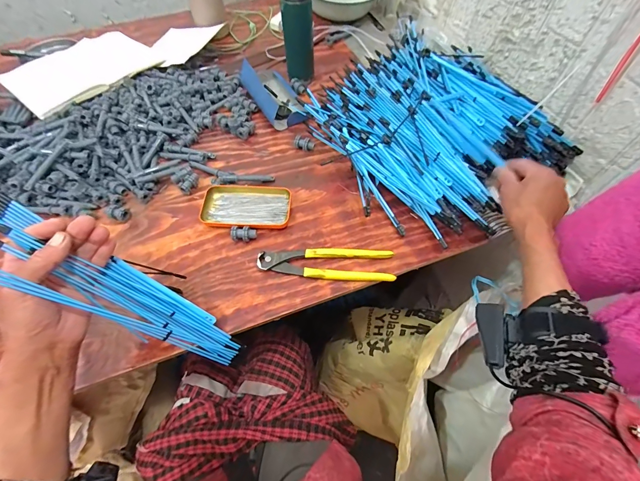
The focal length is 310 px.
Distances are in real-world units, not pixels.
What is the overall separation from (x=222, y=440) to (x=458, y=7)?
0.999 meters

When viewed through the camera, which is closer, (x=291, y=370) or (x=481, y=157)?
(x=481, y=157)

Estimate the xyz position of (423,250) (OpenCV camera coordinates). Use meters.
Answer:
(0.163, 0.016, 0.484)

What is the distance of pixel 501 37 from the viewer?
60.9 cm

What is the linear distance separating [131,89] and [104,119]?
4.33 inches

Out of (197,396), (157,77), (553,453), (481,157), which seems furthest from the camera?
(157,77)

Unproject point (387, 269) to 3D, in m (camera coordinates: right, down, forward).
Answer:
(0.104, 0.044, 0.468)

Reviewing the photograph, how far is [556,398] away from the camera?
26.6 cm

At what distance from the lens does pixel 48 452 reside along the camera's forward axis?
296 millimetres

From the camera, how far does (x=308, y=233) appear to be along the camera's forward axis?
501mm

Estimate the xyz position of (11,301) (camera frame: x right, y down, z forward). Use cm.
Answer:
(-27.0, 5.3, 26.8)

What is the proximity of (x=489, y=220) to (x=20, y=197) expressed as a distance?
0.811m

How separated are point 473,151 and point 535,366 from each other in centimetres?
35.1

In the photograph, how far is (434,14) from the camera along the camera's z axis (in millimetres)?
762

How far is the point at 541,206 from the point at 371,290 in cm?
68.2

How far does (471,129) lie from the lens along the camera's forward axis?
0.532 metres

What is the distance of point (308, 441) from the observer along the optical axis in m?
0.522

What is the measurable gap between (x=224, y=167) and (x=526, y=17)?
0.613m

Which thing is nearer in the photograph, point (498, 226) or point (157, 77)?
point (498, 226)

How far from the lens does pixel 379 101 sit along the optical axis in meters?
0.534

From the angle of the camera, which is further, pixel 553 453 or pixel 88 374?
pixel 88 374

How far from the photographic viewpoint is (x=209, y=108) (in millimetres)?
643

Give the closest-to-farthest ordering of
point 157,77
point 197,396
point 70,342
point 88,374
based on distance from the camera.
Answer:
point 70,342, point 88,374, point 197,396, point 157,77
